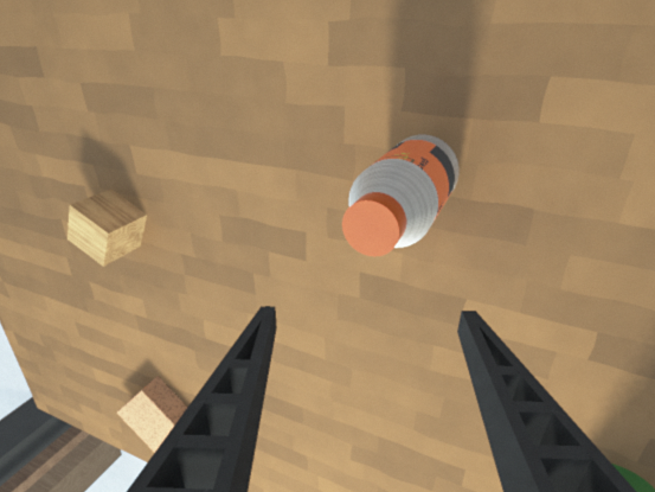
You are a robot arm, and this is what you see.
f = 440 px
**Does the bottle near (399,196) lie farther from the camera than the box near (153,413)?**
No.

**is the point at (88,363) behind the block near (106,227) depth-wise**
Yes.

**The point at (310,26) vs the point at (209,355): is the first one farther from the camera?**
No.

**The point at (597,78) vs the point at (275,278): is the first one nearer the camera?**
Yes.

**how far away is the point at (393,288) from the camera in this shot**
0.353 meters.

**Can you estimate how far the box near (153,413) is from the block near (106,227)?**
0.269 meters.

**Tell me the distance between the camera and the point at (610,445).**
0.328 meters.

